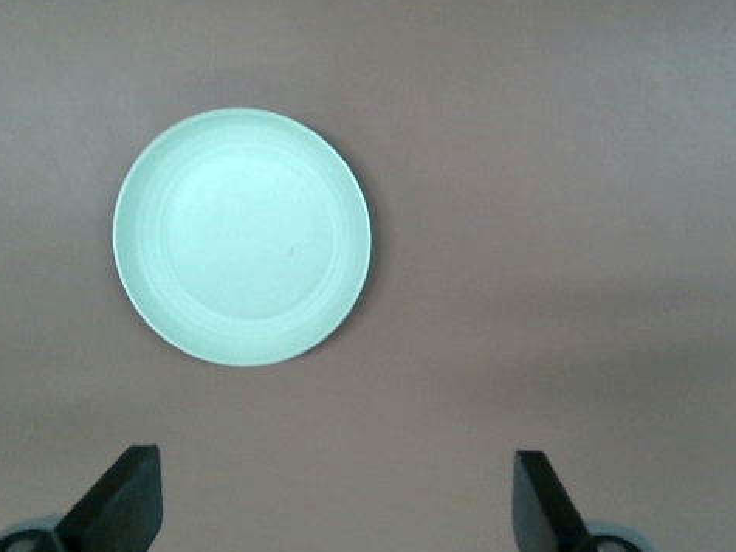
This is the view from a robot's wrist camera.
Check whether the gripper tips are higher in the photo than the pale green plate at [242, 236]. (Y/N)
N.
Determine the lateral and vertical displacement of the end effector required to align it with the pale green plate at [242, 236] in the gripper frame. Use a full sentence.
The sideways and vertical offset from the gripper's axis to the pale green plate is 11.2 centimeters to the left and 2.1 centimeters up.
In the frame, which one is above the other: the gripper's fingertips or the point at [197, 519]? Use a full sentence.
In the frame, the gripper's fingertips are above the point at [197, 519].
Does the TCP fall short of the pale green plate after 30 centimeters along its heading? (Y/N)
Y
